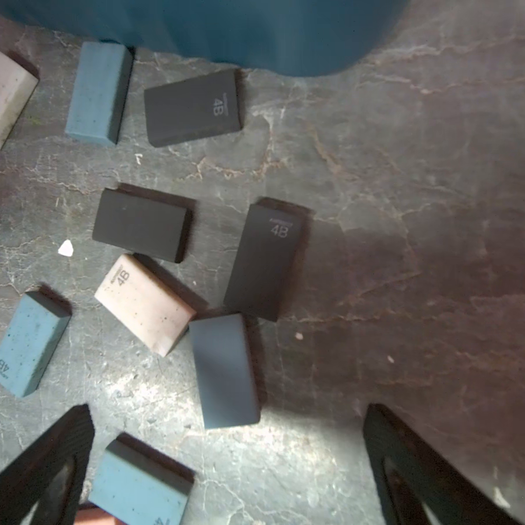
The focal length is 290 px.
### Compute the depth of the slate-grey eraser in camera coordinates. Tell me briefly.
It's about 0.130 m away.

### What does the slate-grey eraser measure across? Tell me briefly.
Maybe 0.025 m.

